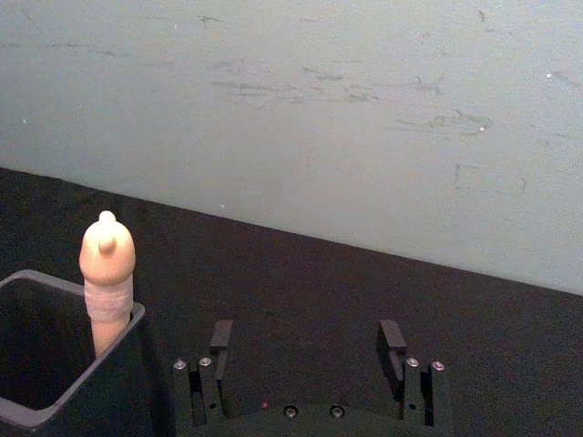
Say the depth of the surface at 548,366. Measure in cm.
approx. 29.3 centimeters
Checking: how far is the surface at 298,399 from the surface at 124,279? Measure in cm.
approx. 18.4 centimeters
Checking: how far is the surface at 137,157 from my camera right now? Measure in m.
approx. 0.450 meters
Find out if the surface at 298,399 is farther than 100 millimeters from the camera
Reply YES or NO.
YES
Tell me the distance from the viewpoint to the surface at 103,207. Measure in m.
approx. 0.437 meters
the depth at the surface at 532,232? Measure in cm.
approx. 36.6 centimeters
